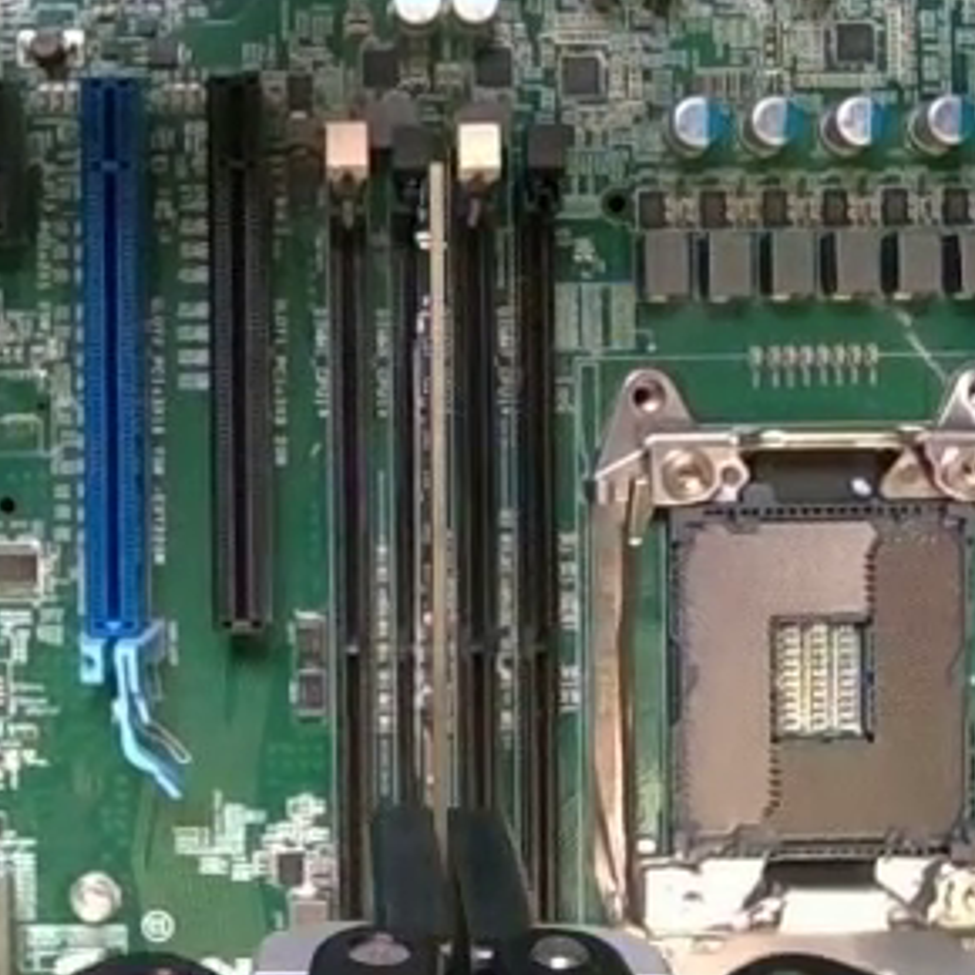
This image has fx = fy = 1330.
Check whether the width of the processor socket is under 2.8 inches.
[A] No
[B] Yes
[B] Yes

Tell me the distance from the viewpoint to the processor socket.
[A] 3 inches
[B] 5 inches
[C] 9 inches
[C] 9 inches

